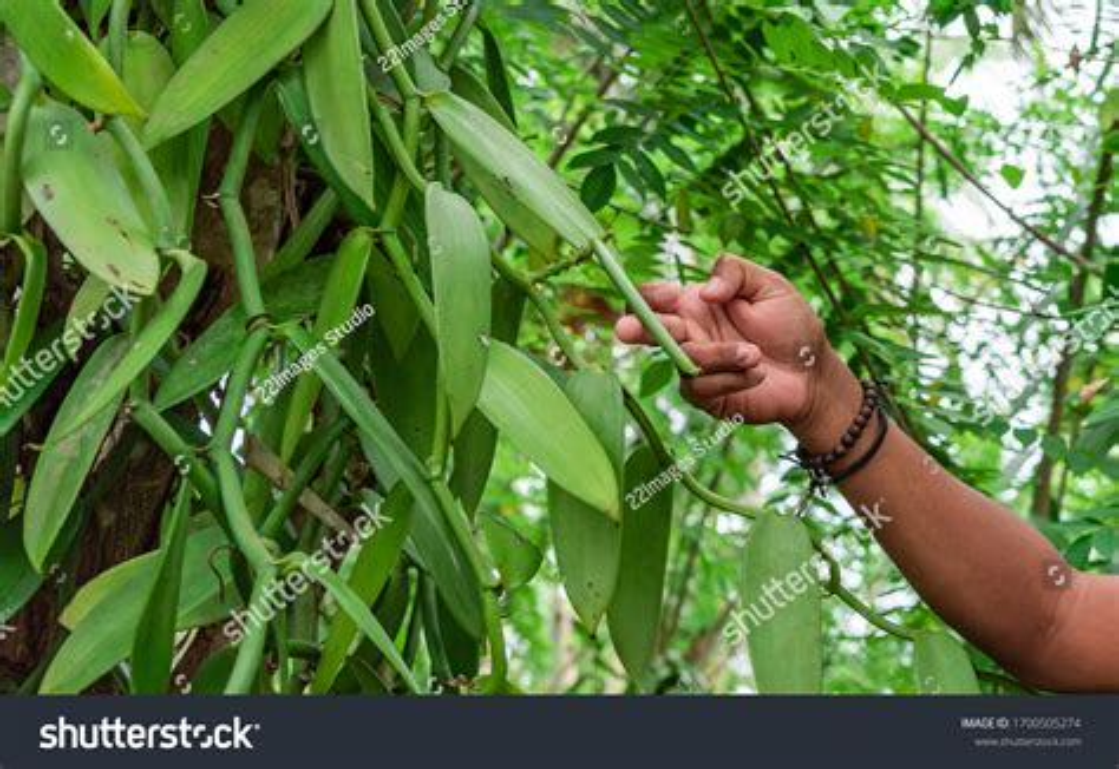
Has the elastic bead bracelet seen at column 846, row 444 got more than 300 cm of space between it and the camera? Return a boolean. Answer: false
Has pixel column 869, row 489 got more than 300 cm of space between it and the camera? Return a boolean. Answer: false
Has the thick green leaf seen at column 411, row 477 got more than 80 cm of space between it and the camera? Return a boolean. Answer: true
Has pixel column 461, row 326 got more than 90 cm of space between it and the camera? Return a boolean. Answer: true
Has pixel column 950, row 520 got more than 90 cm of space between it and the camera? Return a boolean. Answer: true
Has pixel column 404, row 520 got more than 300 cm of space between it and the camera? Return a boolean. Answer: false
